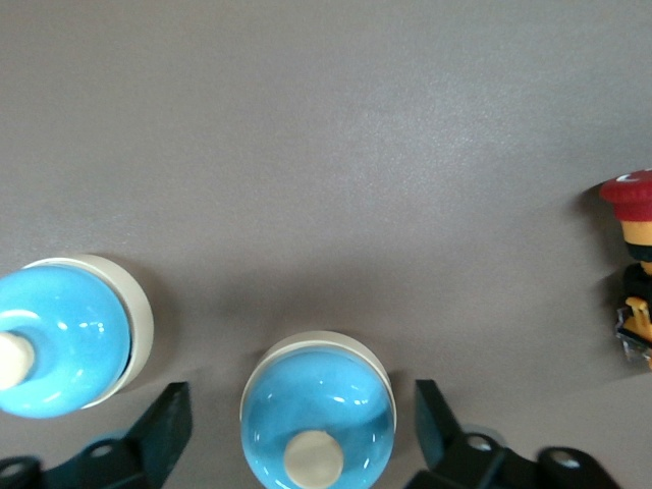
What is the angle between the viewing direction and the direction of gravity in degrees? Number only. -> 5
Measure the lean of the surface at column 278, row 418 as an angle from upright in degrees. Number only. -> 68
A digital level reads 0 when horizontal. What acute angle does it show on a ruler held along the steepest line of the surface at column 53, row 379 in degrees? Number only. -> 30
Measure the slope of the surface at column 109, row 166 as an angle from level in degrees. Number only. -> 0
